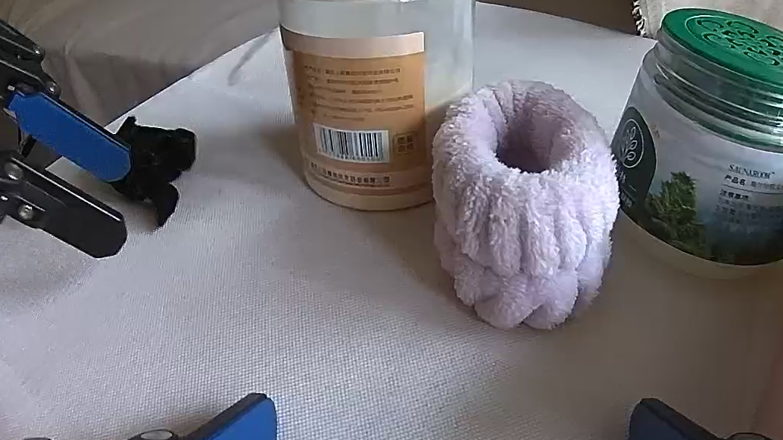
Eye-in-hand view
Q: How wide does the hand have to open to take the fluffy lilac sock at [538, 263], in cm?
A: That'd be about 5.3 cm.
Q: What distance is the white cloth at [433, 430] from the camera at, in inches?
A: Somewhere near 6.1 in.
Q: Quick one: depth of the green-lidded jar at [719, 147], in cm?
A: Maybe 16.0 cm.
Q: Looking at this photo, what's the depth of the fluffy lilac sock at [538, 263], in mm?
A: I'd estimate 153 mm.
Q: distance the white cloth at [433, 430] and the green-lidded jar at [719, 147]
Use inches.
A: Somewhere around 4.8 in.
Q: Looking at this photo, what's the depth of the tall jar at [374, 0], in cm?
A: Close to 16.4 cm.
